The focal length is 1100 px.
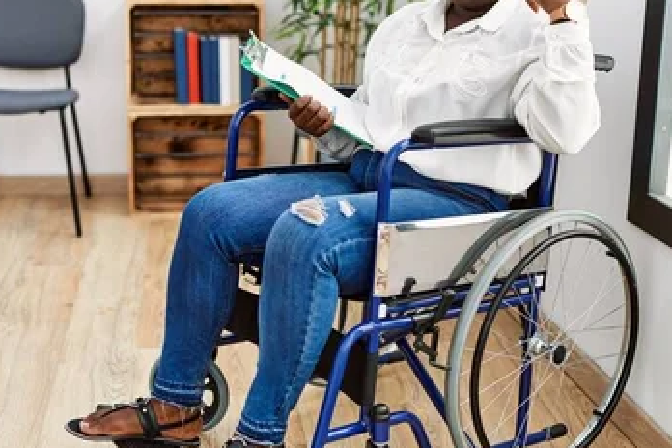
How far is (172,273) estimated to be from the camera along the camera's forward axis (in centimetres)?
204

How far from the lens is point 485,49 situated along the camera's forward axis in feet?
6.58

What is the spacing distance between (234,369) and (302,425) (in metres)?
0.32

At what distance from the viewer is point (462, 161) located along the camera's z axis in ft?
6.53

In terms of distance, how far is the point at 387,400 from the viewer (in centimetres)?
251

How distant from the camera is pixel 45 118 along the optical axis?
160 inches

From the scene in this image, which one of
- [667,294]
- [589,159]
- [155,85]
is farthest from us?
[155,85]

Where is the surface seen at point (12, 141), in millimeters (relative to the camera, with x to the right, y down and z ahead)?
(-1213, -307, 4061)

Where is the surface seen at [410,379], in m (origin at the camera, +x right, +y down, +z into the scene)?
(0.17, 0.36, 2.61)

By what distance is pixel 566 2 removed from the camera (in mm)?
1814

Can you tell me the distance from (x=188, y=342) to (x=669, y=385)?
3.03 ft

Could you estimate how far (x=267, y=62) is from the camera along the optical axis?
1964 millimetres

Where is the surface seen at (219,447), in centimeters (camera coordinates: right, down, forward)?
(-24, 45, 224)

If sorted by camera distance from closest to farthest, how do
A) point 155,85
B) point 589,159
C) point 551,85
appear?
point 551,85 → point 589,159 → point 155,85

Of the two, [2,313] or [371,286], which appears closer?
[371,286]

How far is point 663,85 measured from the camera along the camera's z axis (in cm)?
214

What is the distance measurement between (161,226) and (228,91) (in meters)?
0.52

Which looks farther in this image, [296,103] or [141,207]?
[141,207]

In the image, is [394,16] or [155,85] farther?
[155,85]

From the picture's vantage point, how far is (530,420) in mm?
2403

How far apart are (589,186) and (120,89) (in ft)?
6.96

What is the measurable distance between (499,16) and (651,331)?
701mm

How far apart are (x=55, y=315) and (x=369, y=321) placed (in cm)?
136
